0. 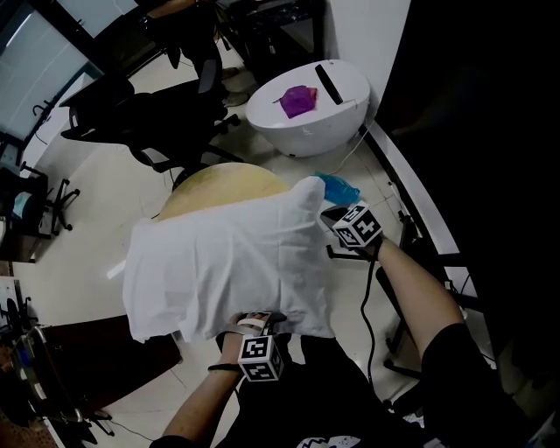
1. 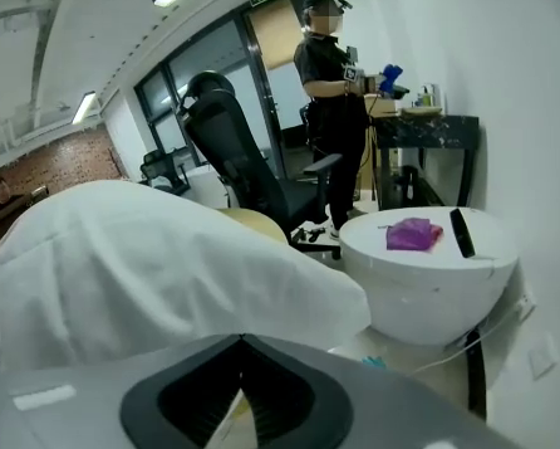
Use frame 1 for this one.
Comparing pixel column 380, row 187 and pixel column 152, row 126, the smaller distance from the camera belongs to pixel column 380, row 187.
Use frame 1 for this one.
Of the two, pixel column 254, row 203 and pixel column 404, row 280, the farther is pixel column 254, row 203.
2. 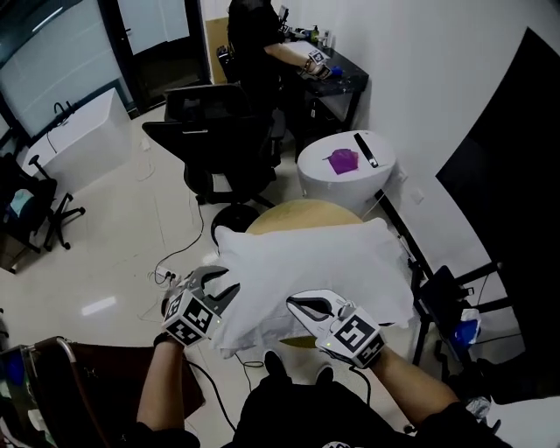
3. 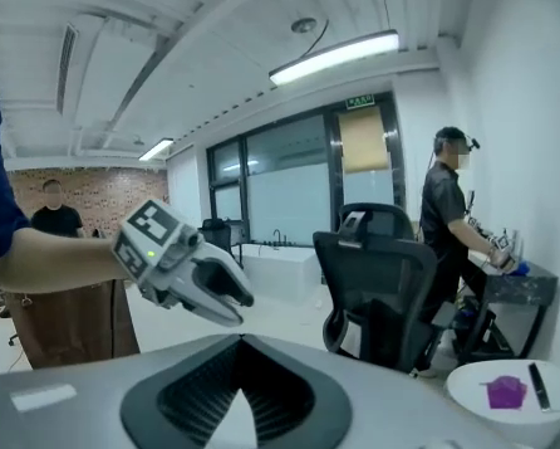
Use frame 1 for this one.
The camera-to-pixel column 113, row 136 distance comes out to 129 in.
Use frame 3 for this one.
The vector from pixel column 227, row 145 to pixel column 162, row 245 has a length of 155 in.
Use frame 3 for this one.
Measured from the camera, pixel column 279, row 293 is 93 in away.
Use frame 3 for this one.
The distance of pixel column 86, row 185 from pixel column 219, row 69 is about 135 in.
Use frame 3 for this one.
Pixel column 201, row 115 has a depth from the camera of 113 in.
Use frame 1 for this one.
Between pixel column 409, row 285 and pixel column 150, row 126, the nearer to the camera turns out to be pixel column 409, row 285.
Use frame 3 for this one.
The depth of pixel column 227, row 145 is 143 in.
